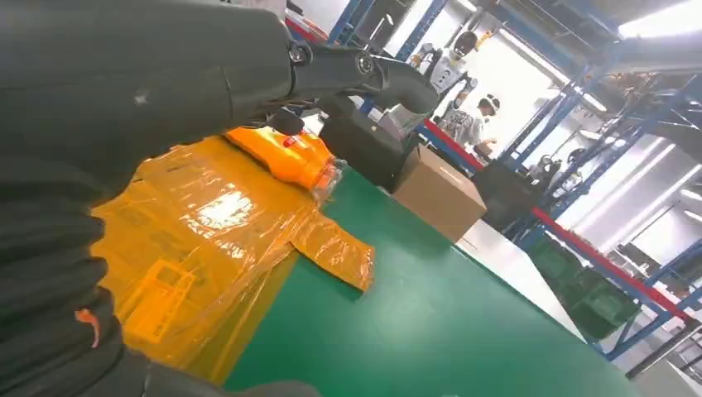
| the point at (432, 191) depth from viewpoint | 0.9 metres. |
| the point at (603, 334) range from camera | 2.5 metres. |
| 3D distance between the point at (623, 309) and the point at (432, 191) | 2.4 metres. |
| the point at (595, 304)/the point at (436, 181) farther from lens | The point at (595, 304). |
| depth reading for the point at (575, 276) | 2.5 metres. |
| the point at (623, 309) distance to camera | 2.4 metres. |
